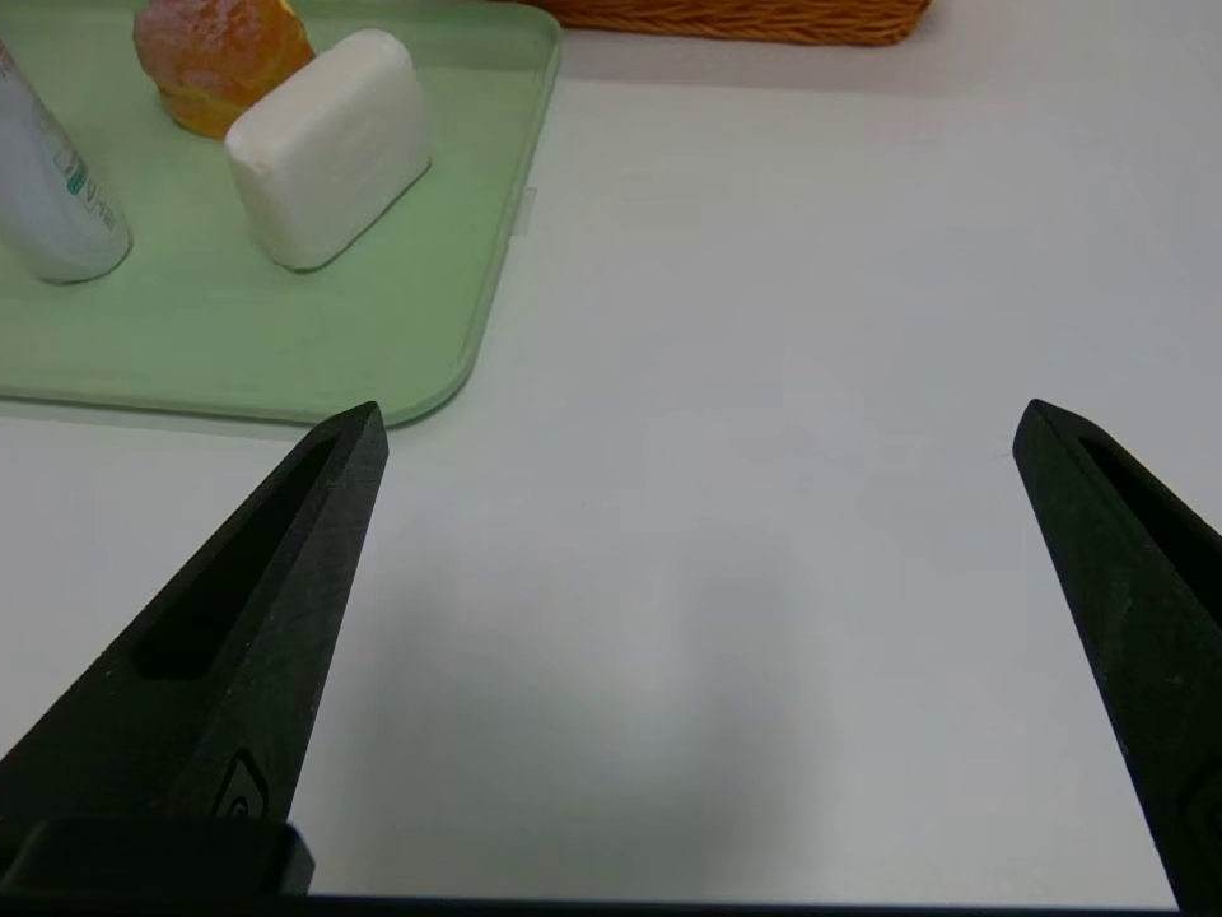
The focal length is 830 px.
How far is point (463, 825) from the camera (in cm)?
22.3
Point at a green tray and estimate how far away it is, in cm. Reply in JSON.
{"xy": [209, 333], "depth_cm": 32.0}
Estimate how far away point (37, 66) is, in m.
0.422
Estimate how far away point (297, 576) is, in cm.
8.7
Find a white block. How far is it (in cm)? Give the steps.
Position in the image: (329, 144)
Edge pixels: (248, 216), (416, 84)
Span in pixels = √((416 - 248)² + (216 - 84)²) = 214 px
True span ≈ 8.6 cm
Distance = focal length × true span / span in pixels = 830 × 8.6 / 214 = 33.4 cm
